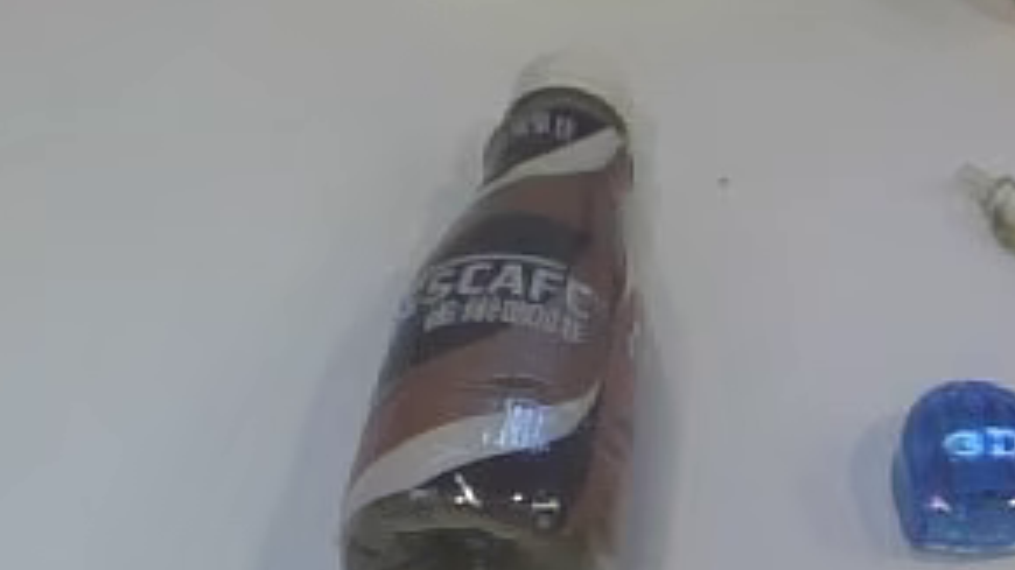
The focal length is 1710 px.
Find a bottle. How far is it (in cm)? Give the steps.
Pixel: (498, 438)
Endpoints: (400, 323), (630, 386)
Size in the image = √((630 − 400)² + (386 − 323)²) = 238 px
True size ≈ 5.1 cm
Depth = focal length × true size / size in the image = 1710 × 5.1 / 238 = 36.6 cm
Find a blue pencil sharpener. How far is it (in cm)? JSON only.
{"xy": [978, 473], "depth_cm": 38.1}
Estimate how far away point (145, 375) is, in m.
0.423
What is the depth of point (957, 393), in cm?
39.5
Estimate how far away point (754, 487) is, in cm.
40.0
